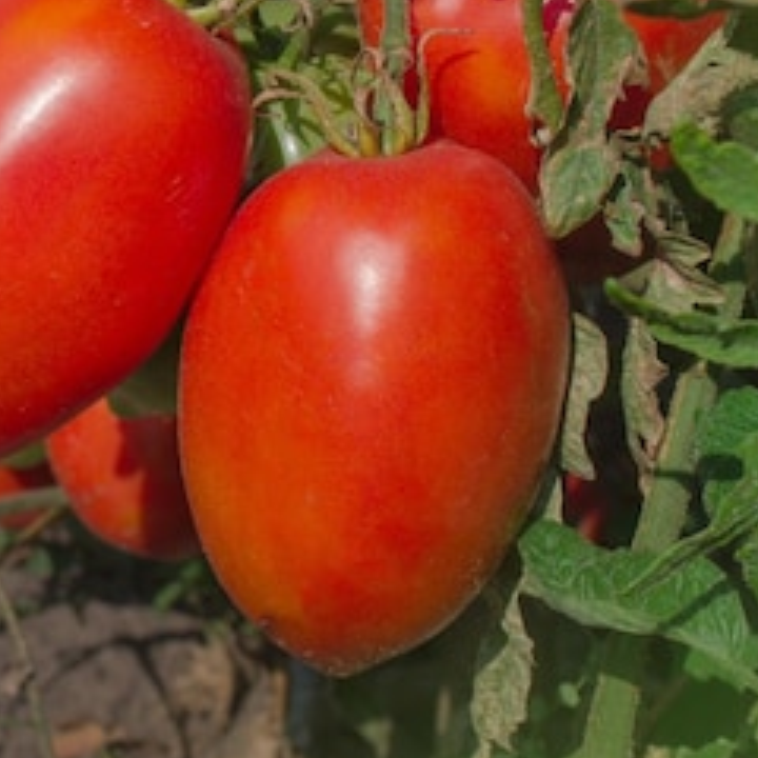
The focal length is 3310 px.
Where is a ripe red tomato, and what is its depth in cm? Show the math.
Pixel: (374, 396)
Edge pixels: (317, 661), (424, 150)
Apparent size = sqrt((424 - 317)^2 + (661 - 150)^2) = 522 px
True size: about 7.1 cm
Depth = focal length * true size / apparent size = 3310 * 7.1 / 522 = 45.0 cm
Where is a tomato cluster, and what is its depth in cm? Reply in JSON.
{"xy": [225, 273], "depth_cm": 46.3}
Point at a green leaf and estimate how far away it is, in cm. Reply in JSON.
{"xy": [642, 595], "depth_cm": 44.6}
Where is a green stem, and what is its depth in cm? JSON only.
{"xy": [633, 649], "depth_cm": 47.5}
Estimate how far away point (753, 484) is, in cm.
42.8
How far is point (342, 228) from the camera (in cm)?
44.7
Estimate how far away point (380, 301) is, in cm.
44.5
